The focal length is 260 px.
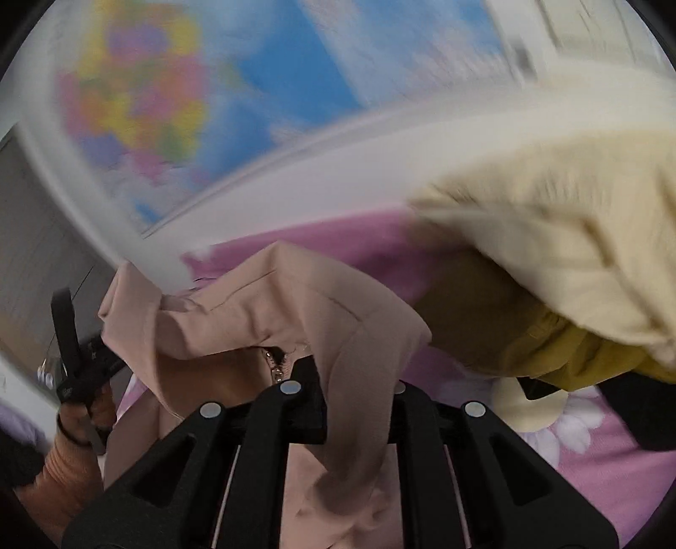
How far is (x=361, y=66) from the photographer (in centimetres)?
15.7

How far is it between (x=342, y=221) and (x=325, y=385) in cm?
25.0

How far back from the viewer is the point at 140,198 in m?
0.46

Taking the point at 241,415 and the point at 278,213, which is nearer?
the point at 241,415

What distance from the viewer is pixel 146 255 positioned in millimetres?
717

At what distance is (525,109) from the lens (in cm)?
13.0

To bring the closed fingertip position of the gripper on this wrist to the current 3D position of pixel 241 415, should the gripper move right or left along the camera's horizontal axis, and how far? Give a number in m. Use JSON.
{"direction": "left", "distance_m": 0.033}

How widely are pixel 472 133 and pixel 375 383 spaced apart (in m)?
0.21

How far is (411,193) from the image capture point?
0.24 m

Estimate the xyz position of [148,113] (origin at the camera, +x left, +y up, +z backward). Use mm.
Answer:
(284, 252, -245)

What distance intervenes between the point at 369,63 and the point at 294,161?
0.14 metres

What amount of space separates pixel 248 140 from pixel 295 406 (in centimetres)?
28.7

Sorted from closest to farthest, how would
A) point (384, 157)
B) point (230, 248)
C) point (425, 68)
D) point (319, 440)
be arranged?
1. point (319, 440)
2. point (425, 68)
3. point (384, 157)
4. point (230, 248)

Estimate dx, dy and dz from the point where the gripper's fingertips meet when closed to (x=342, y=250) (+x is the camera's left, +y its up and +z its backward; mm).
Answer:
(-3, 75, -182)

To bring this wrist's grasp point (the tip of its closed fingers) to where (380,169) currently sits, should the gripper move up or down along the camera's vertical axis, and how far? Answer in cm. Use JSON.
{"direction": "up", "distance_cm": 14.8}

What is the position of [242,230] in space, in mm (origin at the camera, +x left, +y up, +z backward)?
(161, 87, -407)

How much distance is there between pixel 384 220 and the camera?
0.895 feet

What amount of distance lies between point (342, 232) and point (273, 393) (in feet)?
0.83

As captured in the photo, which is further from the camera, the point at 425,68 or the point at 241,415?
the point at 425,68

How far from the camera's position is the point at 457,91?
0.484ft

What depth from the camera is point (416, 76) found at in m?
0.15

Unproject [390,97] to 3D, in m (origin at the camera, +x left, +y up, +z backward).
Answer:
(-0.043, 0.154, -0.174)

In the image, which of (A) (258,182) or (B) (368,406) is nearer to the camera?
(B) (368,406)

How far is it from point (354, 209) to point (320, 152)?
78 millimetres

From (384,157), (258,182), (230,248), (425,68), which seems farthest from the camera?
(230,248)

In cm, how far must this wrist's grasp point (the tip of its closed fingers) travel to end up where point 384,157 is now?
18.7

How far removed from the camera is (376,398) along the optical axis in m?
0.08
